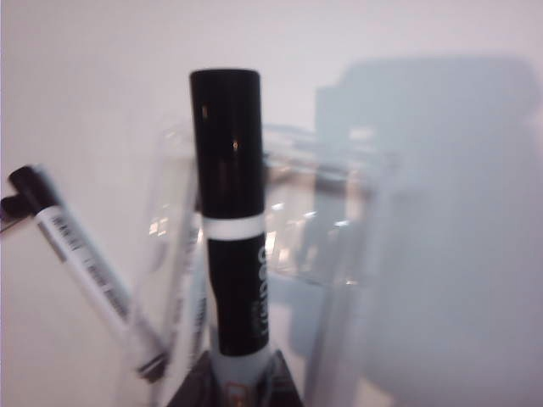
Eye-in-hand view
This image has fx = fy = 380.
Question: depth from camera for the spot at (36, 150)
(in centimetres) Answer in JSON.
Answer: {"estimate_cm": 23.6}

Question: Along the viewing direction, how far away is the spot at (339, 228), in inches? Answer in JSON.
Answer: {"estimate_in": 6.8}

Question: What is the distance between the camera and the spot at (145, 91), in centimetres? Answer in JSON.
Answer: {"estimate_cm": 21.0}

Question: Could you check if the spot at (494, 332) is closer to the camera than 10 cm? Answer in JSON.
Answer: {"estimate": false}

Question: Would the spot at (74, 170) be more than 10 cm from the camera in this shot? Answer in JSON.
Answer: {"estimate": true}

